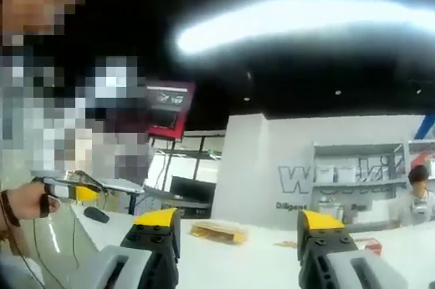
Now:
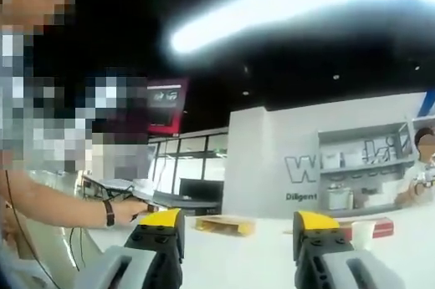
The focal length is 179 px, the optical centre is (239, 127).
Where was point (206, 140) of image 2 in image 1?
[201, 141]
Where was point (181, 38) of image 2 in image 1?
[186, 39]
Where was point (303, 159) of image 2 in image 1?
[296, 170]
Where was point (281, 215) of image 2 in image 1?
[272, 222]
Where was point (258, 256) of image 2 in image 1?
[256, 268]
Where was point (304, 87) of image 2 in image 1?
[304, 98]
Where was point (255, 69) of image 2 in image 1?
[257, 76]
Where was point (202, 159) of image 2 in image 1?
[196, 159]
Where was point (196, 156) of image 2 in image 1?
[189, 155]
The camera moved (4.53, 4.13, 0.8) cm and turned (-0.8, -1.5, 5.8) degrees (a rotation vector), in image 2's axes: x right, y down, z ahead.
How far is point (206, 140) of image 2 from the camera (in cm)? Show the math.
Same point in image 1: (201, 141)
Lens distortion: small
Without the rotation = (201, 141) rotated by (0.8, 1.5, -5.8) degrees = (207, 142)
Shift in y = 142 - 140 = 2 px, too small to triangulate
Estimated depth: about 457.6 cm
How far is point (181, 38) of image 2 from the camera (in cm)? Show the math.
Same point in image 1: (186, 39)
Lens distortion: too large to triangulate
Estimated depth: about 205.8 cm
